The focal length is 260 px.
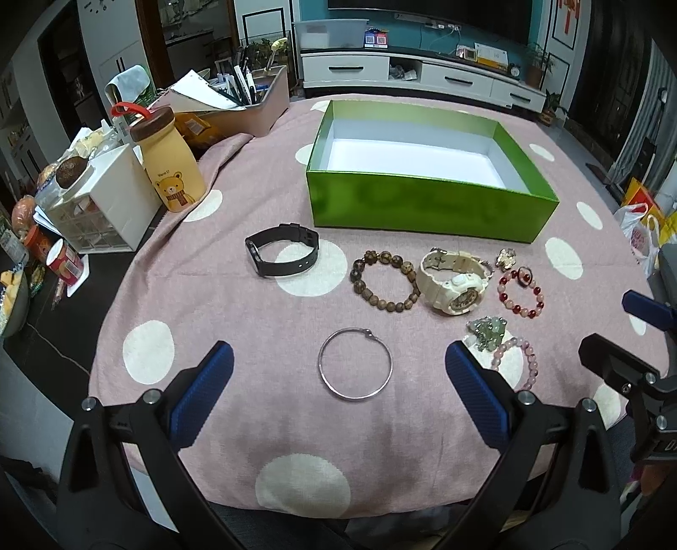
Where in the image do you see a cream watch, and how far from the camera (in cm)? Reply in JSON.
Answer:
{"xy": [453, 281], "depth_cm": 19.6}

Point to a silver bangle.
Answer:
(356, 364)

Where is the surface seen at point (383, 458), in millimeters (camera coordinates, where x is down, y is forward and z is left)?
(142, 154, -34)

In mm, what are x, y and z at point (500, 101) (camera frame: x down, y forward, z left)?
(-1344, 1473, -1311)

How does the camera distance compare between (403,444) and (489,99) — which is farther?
(489,99)

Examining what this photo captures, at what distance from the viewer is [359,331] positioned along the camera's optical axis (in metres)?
0.214

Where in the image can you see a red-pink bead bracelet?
(521, 292)

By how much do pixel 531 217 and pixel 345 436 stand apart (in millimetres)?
285

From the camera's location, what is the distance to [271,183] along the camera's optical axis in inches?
13.03

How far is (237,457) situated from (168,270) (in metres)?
0.212

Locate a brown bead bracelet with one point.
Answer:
(384, 280)

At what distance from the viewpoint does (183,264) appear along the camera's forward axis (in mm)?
258

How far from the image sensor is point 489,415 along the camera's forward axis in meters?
0.066

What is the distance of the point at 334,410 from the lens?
0.178 metres

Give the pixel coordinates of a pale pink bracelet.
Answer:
(518, 364)

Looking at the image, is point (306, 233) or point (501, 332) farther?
point (306, 233)

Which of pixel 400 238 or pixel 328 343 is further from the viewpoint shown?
pixel 400 238

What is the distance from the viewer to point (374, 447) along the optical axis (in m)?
0.159

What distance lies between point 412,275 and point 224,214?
0.233 metres

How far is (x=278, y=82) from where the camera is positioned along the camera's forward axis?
411 millimetres

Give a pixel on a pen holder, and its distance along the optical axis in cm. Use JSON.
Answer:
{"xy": [254, 102], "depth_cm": 38.6}

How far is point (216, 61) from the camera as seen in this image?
7.967ft

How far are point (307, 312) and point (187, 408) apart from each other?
0.533ft
